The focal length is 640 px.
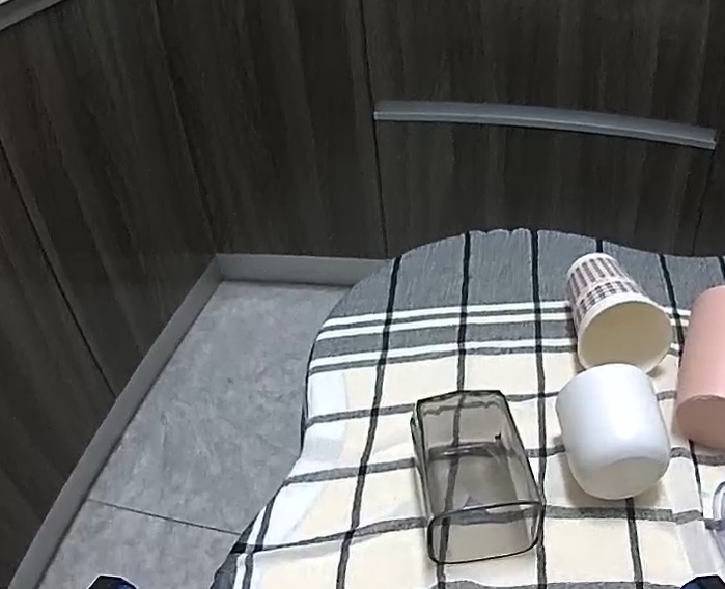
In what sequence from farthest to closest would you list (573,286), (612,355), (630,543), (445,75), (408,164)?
(408,164) → (445,75) → (573,286) → (612,355) → (630,543)

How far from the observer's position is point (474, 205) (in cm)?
116.0

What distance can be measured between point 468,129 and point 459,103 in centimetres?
4.9

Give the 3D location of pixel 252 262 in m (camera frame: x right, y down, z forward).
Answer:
(-0.241, -0.073, 1.394)

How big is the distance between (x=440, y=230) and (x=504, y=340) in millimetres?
732

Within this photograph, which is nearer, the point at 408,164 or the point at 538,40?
the point at 538,40

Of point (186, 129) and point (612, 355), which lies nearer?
point (612, 355)

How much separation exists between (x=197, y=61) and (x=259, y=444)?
2.335 feet

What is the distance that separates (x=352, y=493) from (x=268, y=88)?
89.6cm

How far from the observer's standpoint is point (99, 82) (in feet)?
3.11

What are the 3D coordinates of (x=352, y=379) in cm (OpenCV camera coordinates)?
(-0.8, 6.4, 48.4)

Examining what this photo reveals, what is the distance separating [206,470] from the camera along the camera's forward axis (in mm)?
1049

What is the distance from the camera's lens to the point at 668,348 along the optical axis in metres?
0.44

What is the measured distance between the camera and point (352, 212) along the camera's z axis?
1241 millimetres

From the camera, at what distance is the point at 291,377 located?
120.5 centimetres

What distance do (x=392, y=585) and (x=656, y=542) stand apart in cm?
16.6

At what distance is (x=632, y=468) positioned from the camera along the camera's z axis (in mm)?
343

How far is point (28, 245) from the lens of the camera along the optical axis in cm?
83.3

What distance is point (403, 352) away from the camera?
1.647 ft

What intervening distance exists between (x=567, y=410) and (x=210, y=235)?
110.5cm

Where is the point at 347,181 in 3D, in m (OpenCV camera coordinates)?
(-0.029, -0.215, 1.203)

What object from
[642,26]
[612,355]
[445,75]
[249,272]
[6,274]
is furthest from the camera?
[249,272]

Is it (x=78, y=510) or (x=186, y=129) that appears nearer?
(x=78, y=510)
